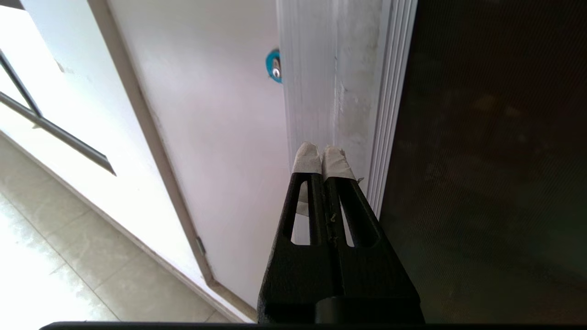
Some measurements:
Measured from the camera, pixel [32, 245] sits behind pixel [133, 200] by 0.51 m.
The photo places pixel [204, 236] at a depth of 1.06 m.
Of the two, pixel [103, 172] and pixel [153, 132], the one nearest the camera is pixel [153, 132].
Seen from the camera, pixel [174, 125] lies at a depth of 0.75 m.
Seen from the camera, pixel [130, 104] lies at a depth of 0.77 m.
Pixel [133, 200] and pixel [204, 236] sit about 0.43 m from each other.
